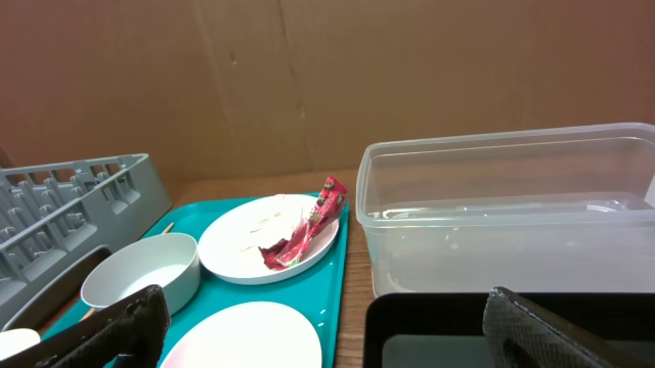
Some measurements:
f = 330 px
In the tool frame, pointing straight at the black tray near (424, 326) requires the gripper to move down.
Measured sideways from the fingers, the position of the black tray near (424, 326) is 8.5 cm to the right.
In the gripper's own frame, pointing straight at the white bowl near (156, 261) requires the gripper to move down.
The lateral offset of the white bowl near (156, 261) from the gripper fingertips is 21.5 cm to the left.
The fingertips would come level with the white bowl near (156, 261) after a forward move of 26.6 cm.
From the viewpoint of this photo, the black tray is 28.5 cm away.
